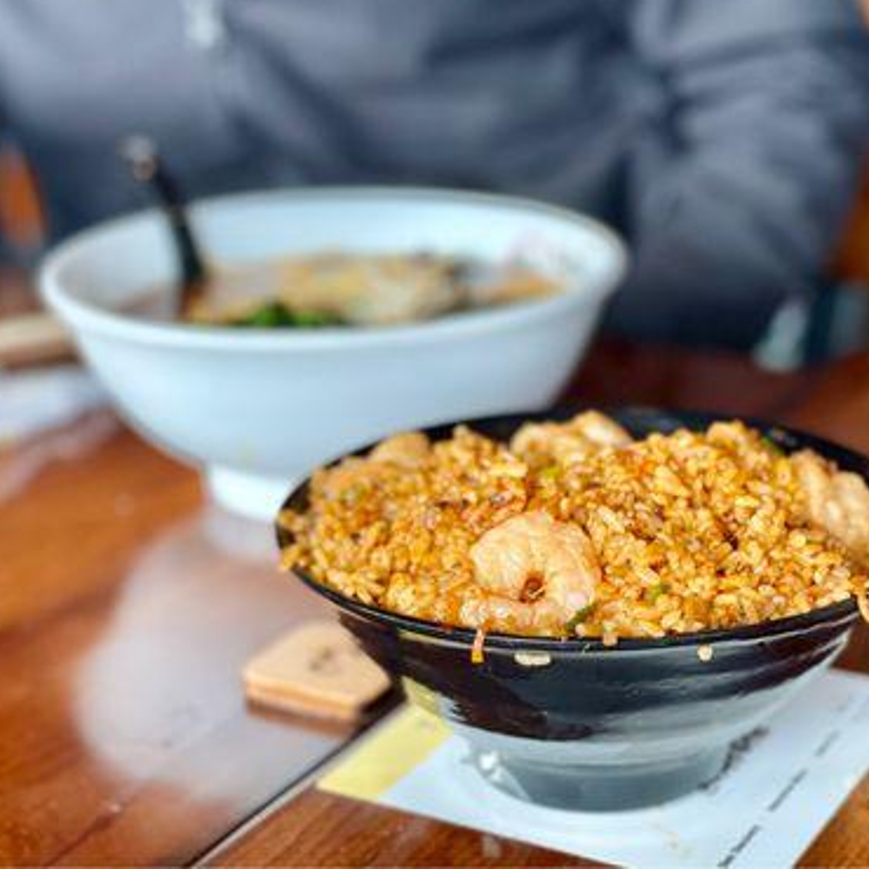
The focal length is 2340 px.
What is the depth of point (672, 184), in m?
1.188
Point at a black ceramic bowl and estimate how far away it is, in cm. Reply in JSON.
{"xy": [630, 682], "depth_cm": 58.4}
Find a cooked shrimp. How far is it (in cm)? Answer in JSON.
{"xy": [531, 576], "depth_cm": 60.3}
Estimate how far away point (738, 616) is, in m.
0.595
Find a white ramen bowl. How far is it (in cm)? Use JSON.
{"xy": [327, 372], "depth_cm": 79.0}
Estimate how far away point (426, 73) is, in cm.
118.4
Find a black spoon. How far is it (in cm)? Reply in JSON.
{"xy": [170, 210], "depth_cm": 94.3}
